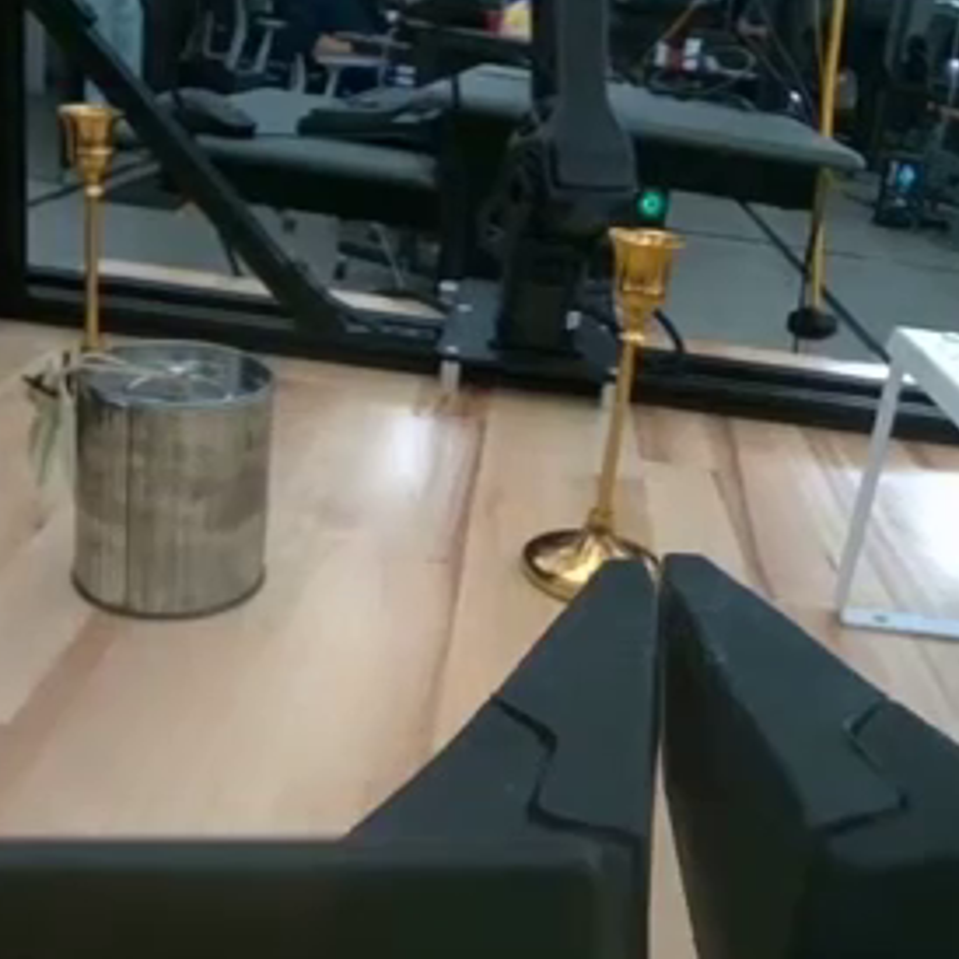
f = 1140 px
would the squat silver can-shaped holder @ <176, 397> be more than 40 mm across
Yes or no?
Yes
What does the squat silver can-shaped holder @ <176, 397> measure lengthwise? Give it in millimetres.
107 mm
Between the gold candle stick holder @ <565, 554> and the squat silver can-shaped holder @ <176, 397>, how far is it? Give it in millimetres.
193 mm
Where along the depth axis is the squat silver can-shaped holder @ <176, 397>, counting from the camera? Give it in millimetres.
427 mm
